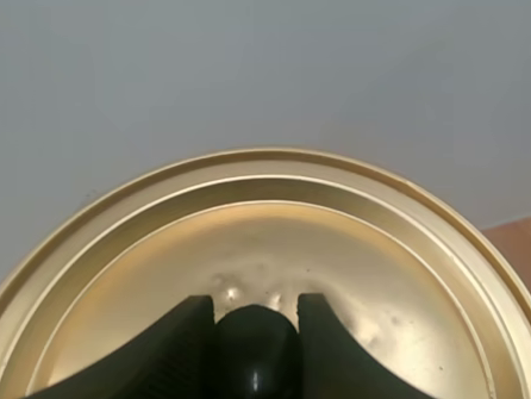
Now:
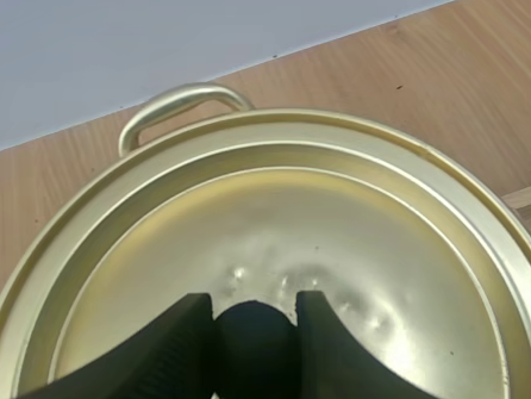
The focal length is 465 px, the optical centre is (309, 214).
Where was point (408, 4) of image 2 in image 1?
[482, 222]
